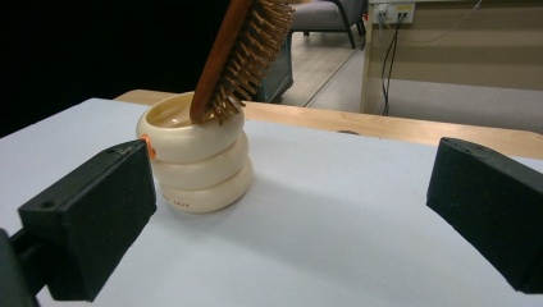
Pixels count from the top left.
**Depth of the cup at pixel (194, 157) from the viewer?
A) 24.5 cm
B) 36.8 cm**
A) 24.5 cm

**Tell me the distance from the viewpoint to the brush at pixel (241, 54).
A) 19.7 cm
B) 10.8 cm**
A) 19.7 cm

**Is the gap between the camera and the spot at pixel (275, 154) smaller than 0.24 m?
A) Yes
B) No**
B) No

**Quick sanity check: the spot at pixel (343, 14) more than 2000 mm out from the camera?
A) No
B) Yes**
B) Yes

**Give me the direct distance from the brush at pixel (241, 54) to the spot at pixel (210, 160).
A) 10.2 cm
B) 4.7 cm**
A) 10.2 cm

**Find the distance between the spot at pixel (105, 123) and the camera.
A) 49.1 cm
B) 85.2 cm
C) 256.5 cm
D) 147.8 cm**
A) 49.1 cm

